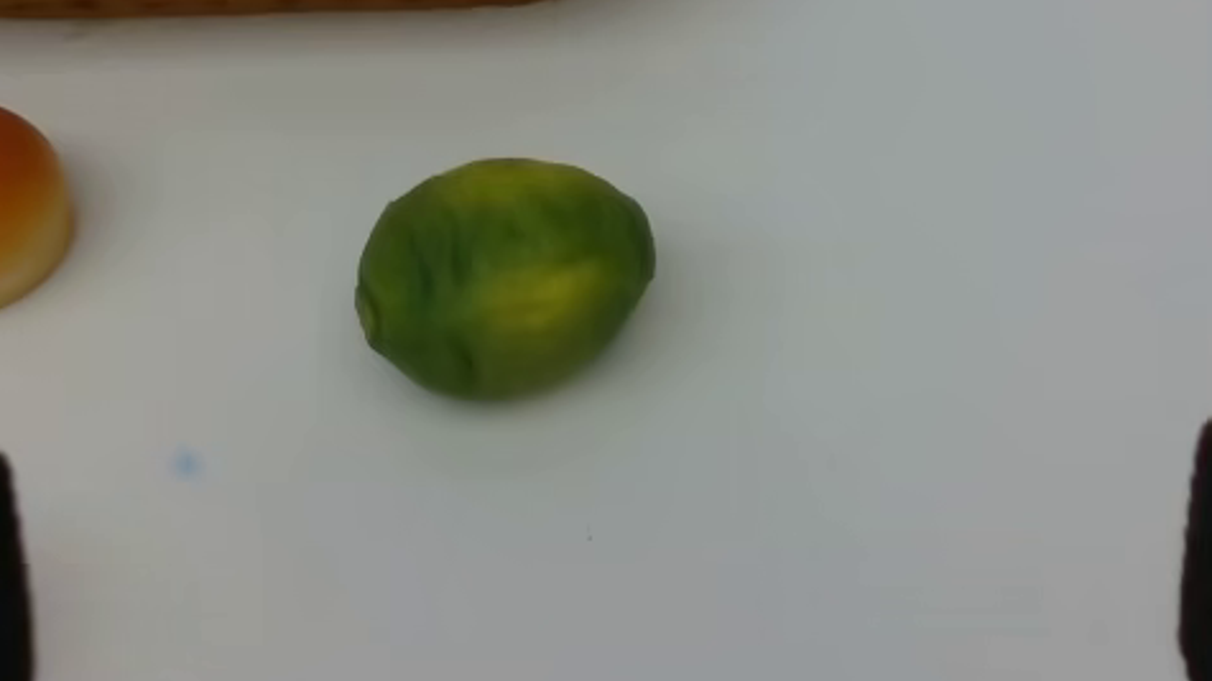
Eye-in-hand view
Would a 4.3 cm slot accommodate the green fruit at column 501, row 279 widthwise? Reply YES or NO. NO
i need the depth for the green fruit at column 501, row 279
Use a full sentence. In this image, the depth of the green fruit at column 501, row 279 is roughly 39.8 cm.
